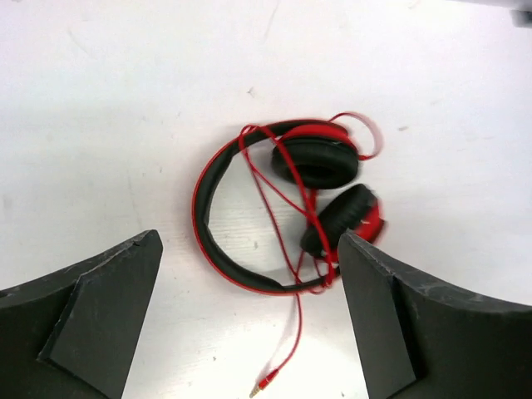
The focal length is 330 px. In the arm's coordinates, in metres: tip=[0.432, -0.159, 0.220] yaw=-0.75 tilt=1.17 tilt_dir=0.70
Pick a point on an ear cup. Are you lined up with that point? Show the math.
Ear cup: at (344, 214)
Spot straight below the gripper: (202, 268)
Offset right in the image ≈ 0.124 m
Offset up in the image ≈ 0.049 m
Image right, in the arm's axes = (cos(yaw), sin(yaw)) = (cos(-0.75), sin(-0.75)) = (0.732, -0.682)
Image up, in the arm's axes = (-sin(yaw), cos(yaw)) = (0.682, 0.732)
Move = offset right × image right + offset up × image up = 0.124 × (0.732, -0.682) + 0.049 × (0.682, 0.732) = (0.124, -0.049) m
Goal = tip + move = (0.432, -0.159) + (0.124, -0.049) = (0.556, -0.208) m
Distance to move = √(0.124² + (-0.049)²) = 0.133 m
Lined up (within 0.02 m)? 0.133 ≥ 0.02, so no
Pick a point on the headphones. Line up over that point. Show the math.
Headphones: at (317, 147)
Spot straight below the gripper: (202, 268)
Offset right in the image ≈ 0.097 m
Offset up in the image ≈ 0.112 m
Image right, in the arm's axes = (cos(yaw), sin(yaw)) = (cos(-0.75), sin(-0.75)) = (0.732, -0.682)
Image up, in the arm's axes = (-sin(yaw), cos(yaw)) = (0.682, 0.732)
Move = offset right × image right + offset up × image up = 0.097 × (0.732, -0.682) + 0.112 × (0.682, 0.732) = (0.147, 0.016) m
Goal = tip + move = (0.432, -0.159) + (0.147, 0.016) = (0.579, -0.143) m
Distance to move = √(0.147² + 0.016²) = 0.148 m
Lined up already (within 0.02 m)? 0.148 ≥ 0.02, so no
